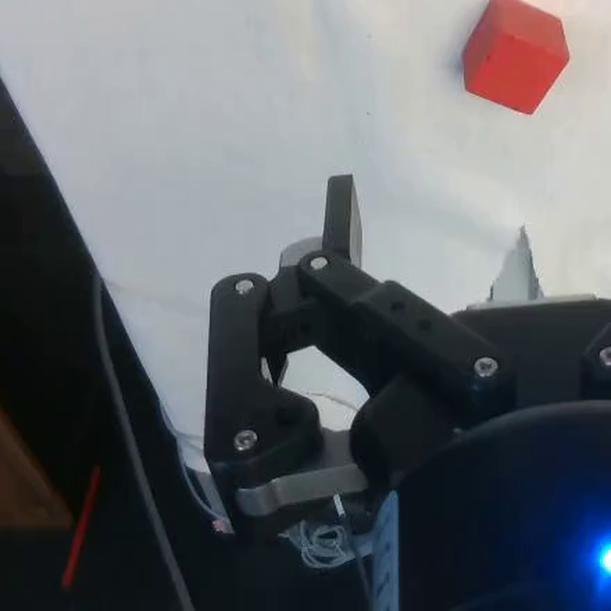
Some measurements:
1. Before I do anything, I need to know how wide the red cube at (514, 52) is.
About 6.8 centimetres across.
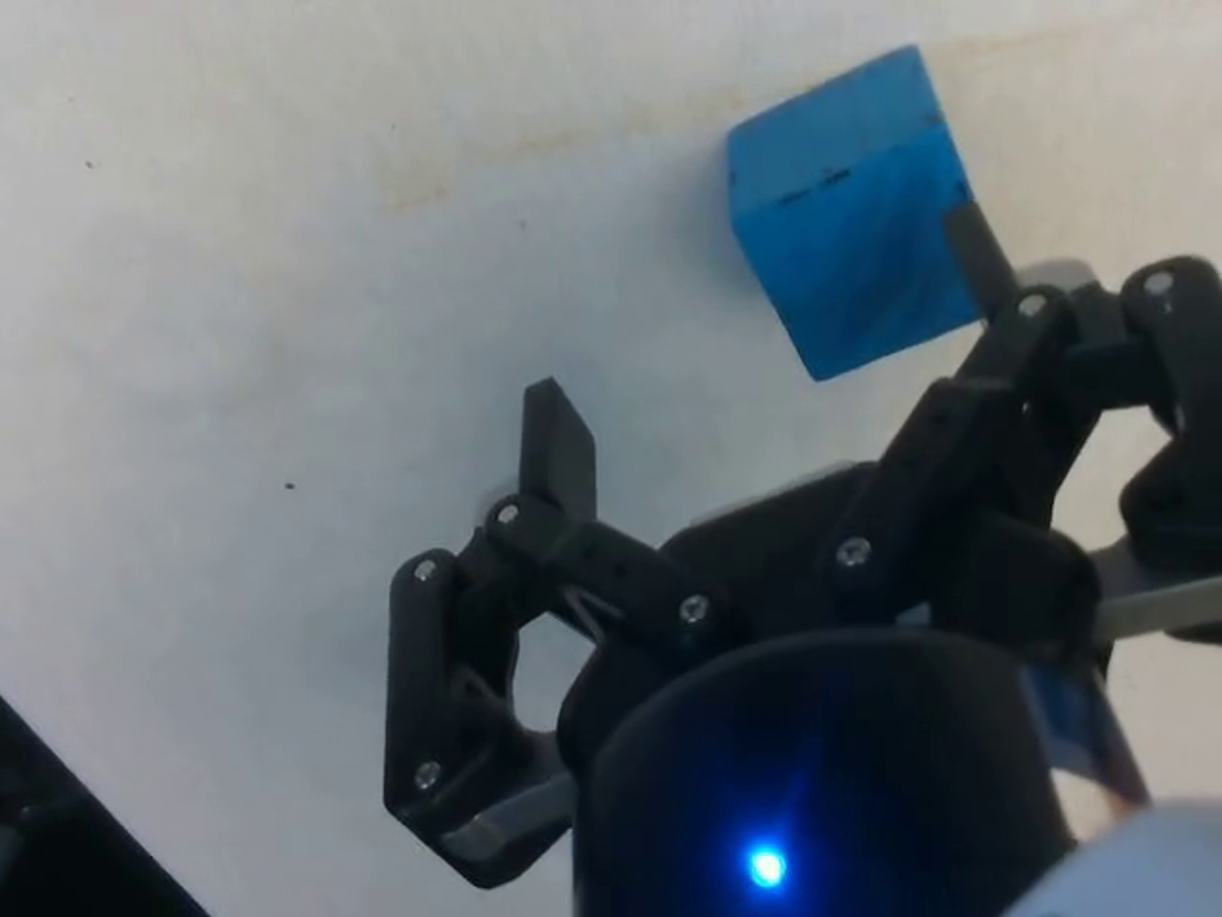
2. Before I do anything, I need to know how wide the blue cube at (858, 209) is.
About 4.8 centimetres across.
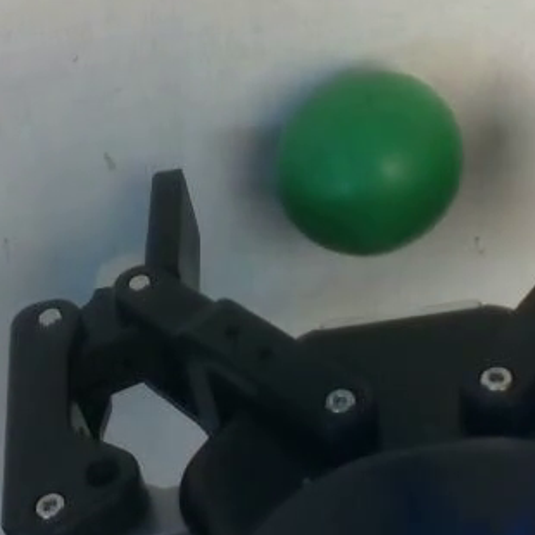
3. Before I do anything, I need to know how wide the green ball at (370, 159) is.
About 4.3 centimetres across.
